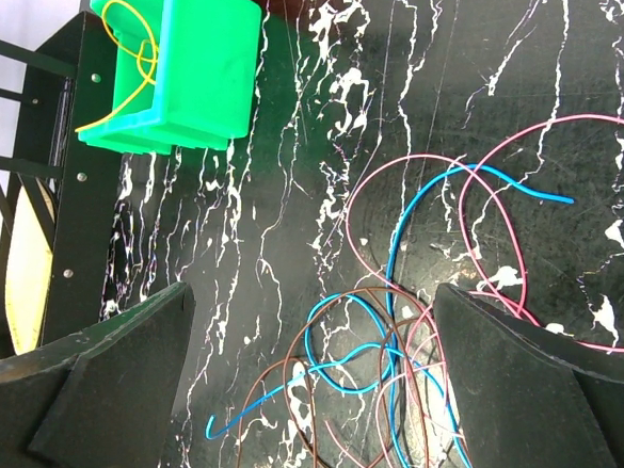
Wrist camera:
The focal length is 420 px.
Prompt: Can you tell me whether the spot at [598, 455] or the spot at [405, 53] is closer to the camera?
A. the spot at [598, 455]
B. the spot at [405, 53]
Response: A.

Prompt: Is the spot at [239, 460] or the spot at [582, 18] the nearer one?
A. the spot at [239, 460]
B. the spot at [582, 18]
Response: B.

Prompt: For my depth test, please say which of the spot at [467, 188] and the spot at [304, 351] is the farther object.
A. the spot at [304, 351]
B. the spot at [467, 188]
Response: A.

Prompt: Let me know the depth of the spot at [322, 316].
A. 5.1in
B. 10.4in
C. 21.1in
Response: B.

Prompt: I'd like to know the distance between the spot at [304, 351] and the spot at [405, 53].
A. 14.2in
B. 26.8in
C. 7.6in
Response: C.

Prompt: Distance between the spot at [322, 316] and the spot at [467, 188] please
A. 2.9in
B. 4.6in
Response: B.

